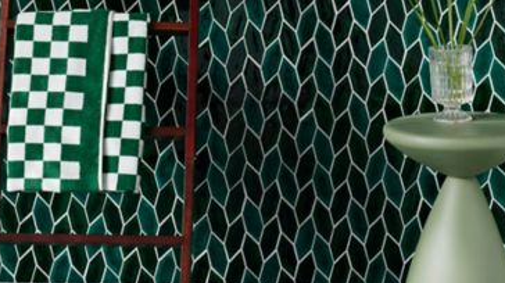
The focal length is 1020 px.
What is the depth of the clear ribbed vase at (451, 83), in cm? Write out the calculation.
Edge pixels: (451, 45), (452, 120)
Actual span ≈ 24.1 cm
Span in pixels = √((452 − 451)² + (120 − 45)²) = 75 px
Depth = focal length × actual span ÷ span in pixels = 1020 × 24.1 ÷ 75 = 327.8 cm
